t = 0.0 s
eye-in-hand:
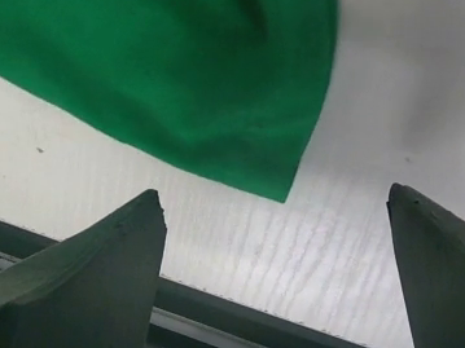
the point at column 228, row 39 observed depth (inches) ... 6
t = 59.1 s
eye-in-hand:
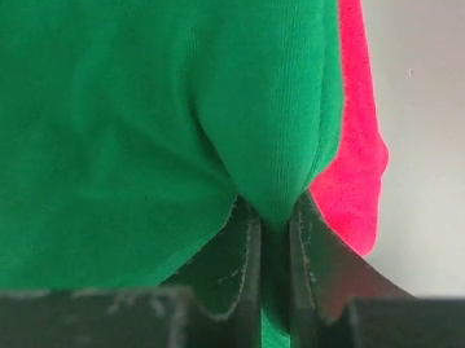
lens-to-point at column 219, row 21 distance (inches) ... 6
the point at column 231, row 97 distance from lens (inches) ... 5
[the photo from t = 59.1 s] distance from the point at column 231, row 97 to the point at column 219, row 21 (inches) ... 1
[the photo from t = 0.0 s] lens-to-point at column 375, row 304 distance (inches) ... 7
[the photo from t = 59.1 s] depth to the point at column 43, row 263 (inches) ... 7
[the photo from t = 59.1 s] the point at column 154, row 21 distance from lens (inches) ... 6
